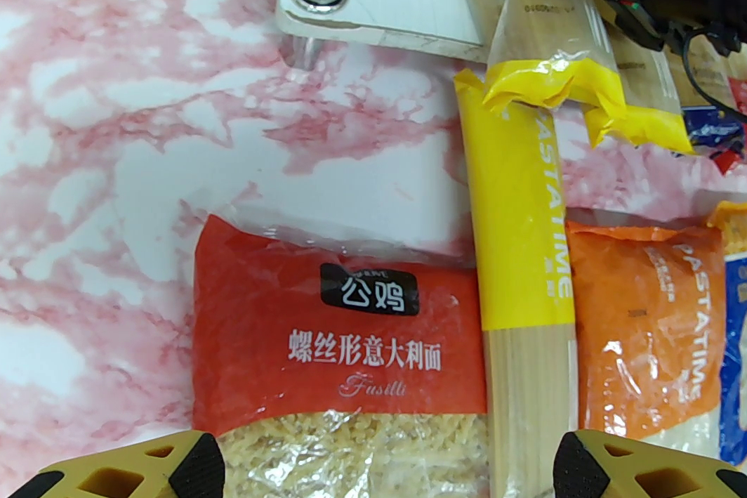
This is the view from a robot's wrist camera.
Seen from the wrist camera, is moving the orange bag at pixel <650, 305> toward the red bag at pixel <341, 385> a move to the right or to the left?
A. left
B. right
A
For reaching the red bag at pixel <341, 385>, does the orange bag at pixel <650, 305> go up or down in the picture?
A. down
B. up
A
